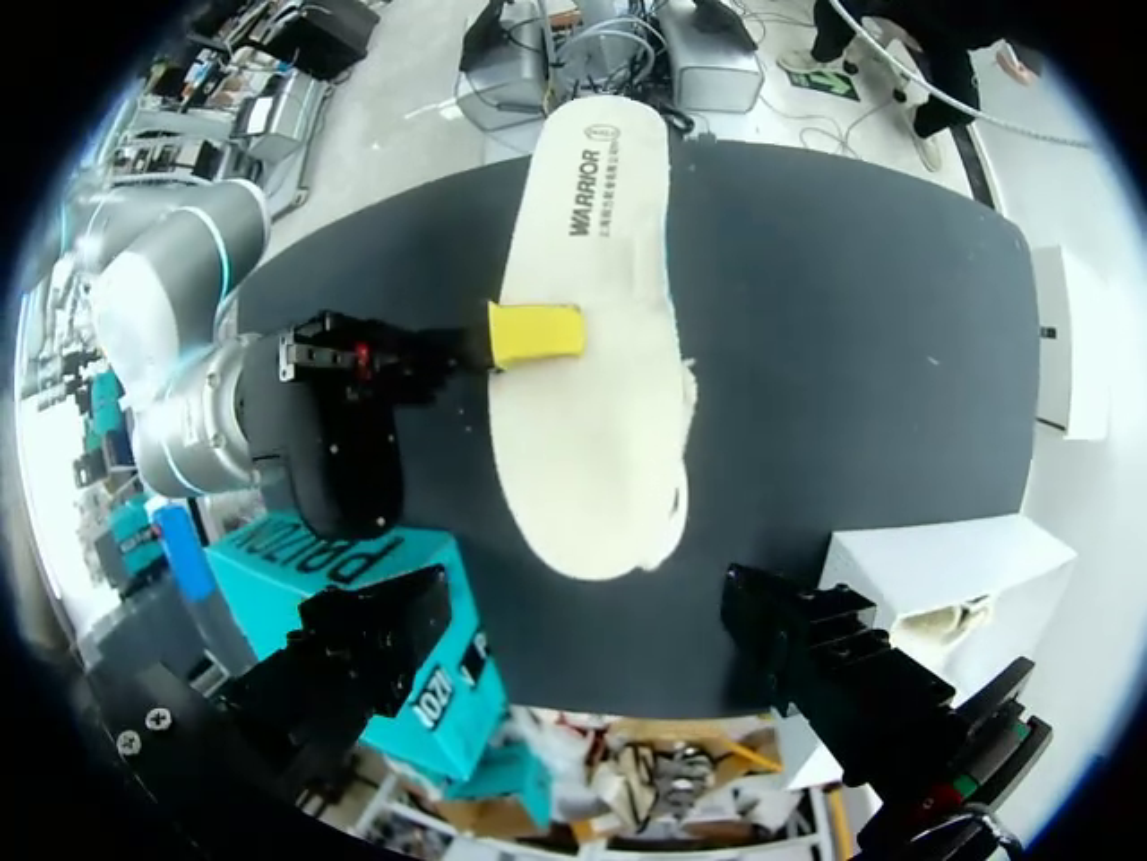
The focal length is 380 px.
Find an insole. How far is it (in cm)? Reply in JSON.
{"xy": [592, 323], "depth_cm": 15.4}
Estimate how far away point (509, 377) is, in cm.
16.0
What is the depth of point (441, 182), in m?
0.305
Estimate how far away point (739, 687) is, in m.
0.383
